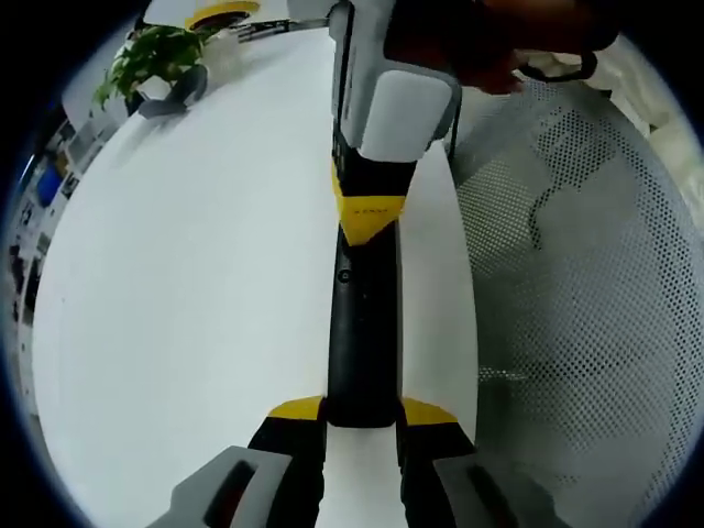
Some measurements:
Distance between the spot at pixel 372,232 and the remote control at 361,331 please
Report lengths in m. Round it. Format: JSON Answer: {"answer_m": 0.06}
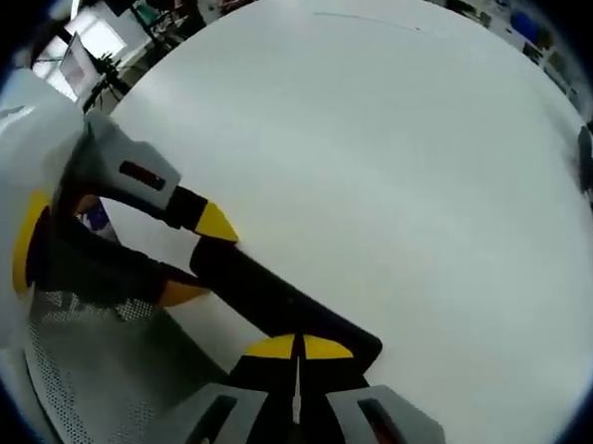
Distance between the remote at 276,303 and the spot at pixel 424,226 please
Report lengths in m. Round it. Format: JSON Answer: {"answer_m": 0.12}
